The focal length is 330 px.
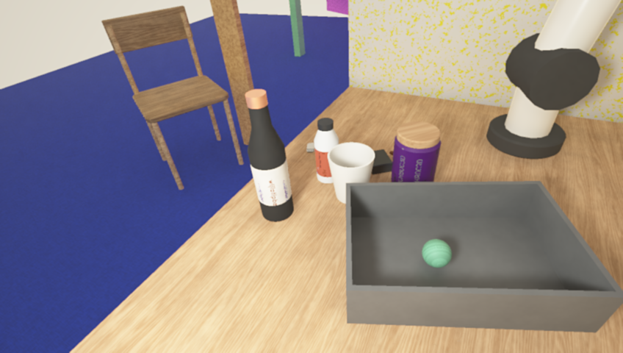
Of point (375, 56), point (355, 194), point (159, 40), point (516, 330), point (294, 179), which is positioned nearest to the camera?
point (516, 330)

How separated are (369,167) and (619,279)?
0.376m

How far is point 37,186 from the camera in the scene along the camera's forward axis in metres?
2.026

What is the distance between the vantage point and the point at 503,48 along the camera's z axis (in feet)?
2.636

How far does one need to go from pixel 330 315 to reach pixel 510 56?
61.5cm

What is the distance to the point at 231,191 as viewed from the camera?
6.027ft

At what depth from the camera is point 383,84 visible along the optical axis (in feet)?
3.309

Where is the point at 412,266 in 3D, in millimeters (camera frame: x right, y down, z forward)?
(150, 134, 487)

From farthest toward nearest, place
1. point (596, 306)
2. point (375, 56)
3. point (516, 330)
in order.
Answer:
point (375, 56) → point (516, 330) → point (596, 306)

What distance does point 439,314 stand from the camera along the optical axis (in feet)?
1.309

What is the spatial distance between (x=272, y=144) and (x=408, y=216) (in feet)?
0.864

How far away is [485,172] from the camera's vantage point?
65.1cm

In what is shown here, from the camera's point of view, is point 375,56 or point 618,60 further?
point 375,56

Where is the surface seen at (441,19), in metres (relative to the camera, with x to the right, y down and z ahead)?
(0.331, -0.398, 0.832)

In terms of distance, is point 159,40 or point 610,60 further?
point 159,40

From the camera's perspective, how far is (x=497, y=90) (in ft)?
2.831

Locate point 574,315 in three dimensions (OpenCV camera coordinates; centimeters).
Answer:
(30.4, 16.1, 37.8)

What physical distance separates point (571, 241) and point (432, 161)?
223mm

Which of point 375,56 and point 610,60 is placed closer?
point 610,60

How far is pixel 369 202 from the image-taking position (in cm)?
55.4

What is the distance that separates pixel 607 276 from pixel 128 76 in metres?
2.073

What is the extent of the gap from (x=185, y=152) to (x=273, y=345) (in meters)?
1.999

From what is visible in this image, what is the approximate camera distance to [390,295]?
383mm
